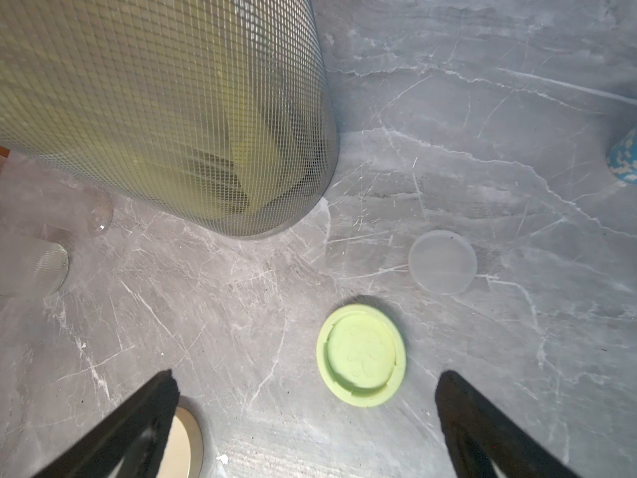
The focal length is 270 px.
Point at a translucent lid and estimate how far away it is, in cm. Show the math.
Pixel: (442, 261)
Opposite edges: (442, 230), (442, 294)
Apparent size = 294 - 230 = 64 px
True size: about 5.4 cm
Distance from the camera = focal length * true size / apparent size = 270 * 5.4 / 64 = 22.8 cm
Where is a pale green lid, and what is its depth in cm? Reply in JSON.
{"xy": [360, 357], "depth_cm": 24.9}
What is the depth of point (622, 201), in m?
0.22
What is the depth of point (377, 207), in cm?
28.6
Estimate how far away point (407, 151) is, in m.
0.29
